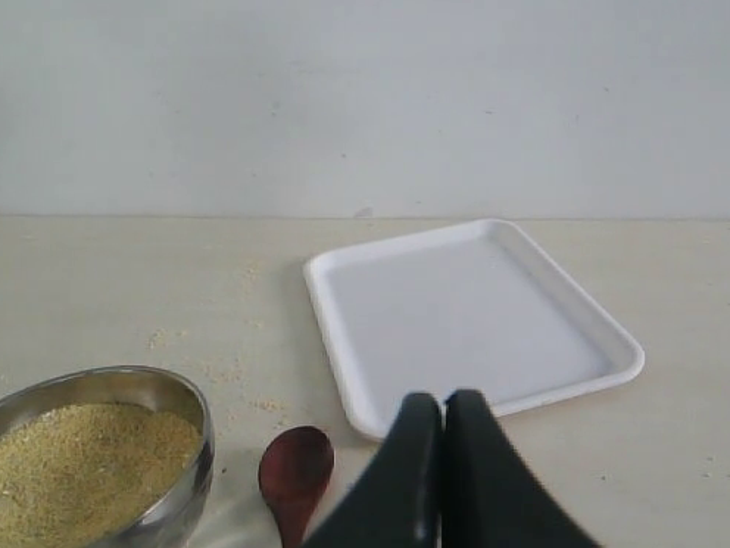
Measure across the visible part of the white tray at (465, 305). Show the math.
True size: about 19.6 cm
Edges: (328, 351), (590, 297)
Apparent size = sqrt((590 - 328)^2 + (351 - 297)^2) = 268 px
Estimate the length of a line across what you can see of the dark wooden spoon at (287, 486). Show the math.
True size: about 3.7 cm
Edges: (257, 473), (318, 500)
Apparent size = sqrt((318 - 257)^2 + (500 - 473)^2) = 67 px
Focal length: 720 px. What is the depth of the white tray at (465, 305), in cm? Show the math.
Depth = focal length * true size / apparent size = 720 * 19.6 / 268 = 52.7 cm
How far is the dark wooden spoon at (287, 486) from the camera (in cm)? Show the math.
Depth = focal length * true size / apparent size = 720 * 3.7 / 67 = 39.8 cm
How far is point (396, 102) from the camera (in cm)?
65.4
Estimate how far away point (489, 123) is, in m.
0.65
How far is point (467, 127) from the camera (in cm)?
65.7
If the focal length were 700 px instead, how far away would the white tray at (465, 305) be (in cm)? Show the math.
Depth = focal length * true size / apparent size = 700 * 19.6 / 268 = 51.2 cm
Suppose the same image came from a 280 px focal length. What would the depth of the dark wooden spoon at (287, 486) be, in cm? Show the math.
Depth = focal length * true size / apparent size = 280 * 3.7 / 67 = 15.5 cm
